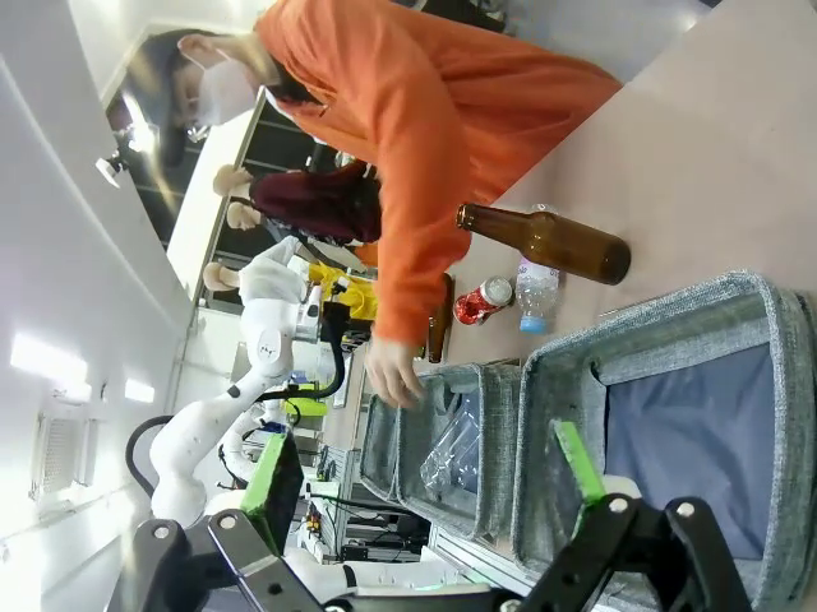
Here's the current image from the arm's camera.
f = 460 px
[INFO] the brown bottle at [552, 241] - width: 5.2 cm.
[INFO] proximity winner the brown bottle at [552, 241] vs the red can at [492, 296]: The brown bottle.
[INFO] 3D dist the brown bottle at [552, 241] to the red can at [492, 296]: 26.6 cm.
